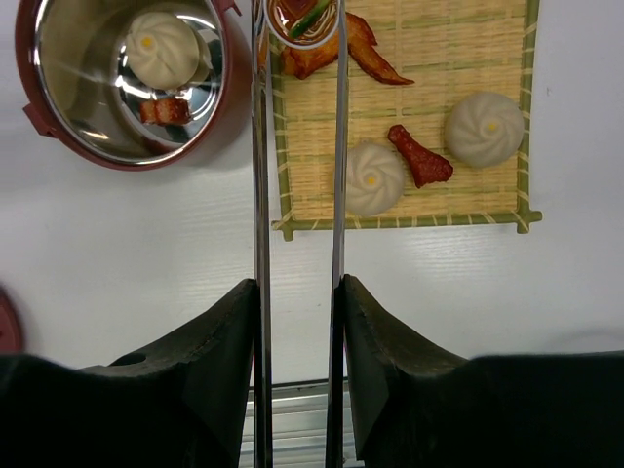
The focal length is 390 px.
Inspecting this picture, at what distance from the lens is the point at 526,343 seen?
36.5 centimetres

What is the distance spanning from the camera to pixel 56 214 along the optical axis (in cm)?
37.3

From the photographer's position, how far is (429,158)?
1.026 feet

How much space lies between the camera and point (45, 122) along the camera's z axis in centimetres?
25.7

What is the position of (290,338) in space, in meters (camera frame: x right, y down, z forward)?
(-0.024, 0.101, 0.383)

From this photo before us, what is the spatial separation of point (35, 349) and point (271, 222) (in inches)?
11.59

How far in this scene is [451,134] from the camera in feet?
1.00

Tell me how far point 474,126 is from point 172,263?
29.5 cm

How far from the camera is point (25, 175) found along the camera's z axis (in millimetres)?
367

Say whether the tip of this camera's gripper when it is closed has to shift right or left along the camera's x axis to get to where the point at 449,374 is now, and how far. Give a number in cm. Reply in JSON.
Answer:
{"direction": "right", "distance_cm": 2.0}

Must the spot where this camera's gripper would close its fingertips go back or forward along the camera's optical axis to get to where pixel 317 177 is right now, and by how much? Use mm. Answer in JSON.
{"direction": "forward", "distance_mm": 190}

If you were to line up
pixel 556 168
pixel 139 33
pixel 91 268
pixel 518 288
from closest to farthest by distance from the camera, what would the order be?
1. pixel 139 33
2. pixel 556 168
3. pixel 518 288
4. pixel 91 268

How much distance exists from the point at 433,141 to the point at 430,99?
35 millimetres

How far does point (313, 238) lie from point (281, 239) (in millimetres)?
30

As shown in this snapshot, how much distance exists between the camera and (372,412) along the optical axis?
0.07 metres

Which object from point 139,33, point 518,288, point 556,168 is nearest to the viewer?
point 139,33

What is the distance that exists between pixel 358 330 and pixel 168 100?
29.2 centimetres

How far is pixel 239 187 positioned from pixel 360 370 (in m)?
0.29

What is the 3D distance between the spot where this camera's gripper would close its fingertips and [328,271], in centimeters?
21.8

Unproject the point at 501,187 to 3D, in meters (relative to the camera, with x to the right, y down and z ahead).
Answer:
(0.159, -0.042, 0.324)

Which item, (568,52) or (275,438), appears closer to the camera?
(568,52)

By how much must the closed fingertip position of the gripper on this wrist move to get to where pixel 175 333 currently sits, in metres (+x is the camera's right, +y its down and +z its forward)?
(-0.028, 0.004, -0.057)

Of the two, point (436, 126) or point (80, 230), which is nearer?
point (436, 126)

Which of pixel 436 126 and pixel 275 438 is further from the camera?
pixel 275 438

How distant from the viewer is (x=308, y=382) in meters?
0.39

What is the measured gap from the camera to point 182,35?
303 millimetres

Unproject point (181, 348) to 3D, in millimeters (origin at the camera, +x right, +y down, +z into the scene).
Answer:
(-28, 24, 81)
